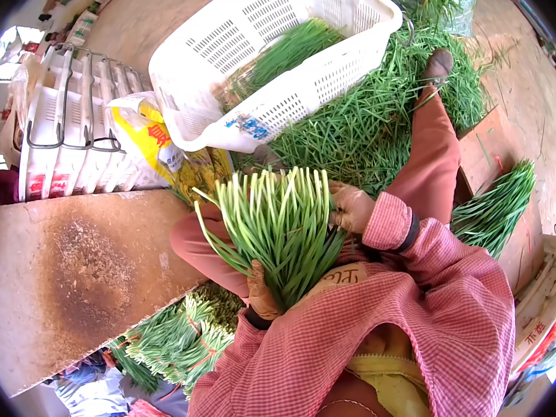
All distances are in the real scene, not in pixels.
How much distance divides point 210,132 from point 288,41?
55.6 centimetres

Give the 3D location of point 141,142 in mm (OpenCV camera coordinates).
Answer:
(-346, -170, 440)

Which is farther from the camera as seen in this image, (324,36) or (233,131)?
(324,36)

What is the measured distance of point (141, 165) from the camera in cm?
48.6

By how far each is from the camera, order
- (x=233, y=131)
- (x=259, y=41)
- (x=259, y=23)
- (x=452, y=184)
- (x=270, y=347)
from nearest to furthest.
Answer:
(x=270, y=347) < (x=452, y=184) < (x=233, y=131) < (x=259, y=23) < (x=259, y=41)

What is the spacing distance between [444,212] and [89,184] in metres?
0.885

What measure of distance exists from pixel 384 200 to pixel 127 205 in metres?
0.681

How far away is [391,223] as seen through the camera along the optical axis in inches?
10.40

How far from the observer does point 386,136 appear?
56.6 centimetres

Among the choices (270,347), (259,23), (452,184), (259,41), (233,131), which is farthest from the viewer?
(259,41)

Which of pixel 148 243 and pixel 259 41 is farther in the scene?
pixel 259 41

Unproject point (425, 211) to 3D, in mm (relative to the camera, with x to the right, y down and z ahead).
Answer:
(291, 5, 347)

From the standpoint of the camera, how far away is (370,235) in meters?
0.279

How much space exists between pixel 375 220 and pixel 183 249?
0.375m

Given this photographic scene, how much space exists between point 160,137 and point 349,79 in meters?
0.571

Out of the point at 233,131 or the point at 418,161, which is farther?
the point at 233,131

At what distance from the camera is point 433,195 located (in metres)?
0.333

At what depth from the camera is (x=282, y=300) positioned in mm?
350

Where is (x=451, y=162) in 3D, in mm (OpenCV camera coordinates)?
(335, -90, 302)

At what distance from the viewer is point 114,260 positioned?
1.312 feet

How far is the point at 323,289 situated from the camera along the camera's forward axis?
24.5 cm

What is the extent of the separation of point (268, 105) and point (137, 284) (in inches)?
21.78

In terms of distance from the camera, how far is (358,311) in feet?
0.716
